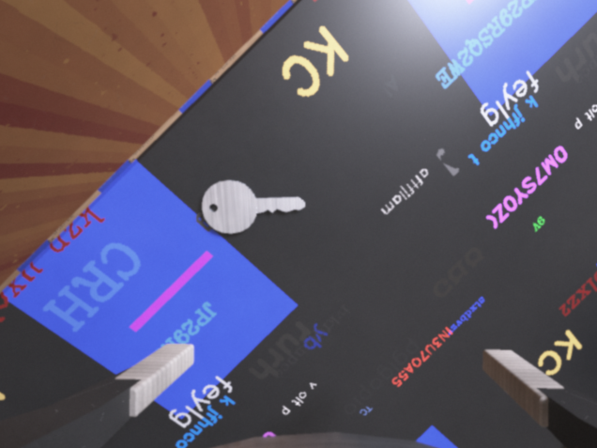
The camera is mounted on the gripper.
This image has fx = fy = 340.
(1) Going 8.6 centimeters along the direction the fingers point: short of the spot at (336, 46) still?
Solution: No
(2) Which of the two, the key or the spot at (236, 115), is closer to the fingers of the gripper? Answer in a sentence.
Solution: Of the key and the spot at (236, 115), the one the claw is nearest to is the key.
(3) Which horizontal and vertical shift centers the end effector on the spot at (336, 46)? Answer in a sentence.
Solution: The gripper is lined up with the spot at (336, 46) once it moves 0.0 centimeters to the left and 13.3 centimeters up.
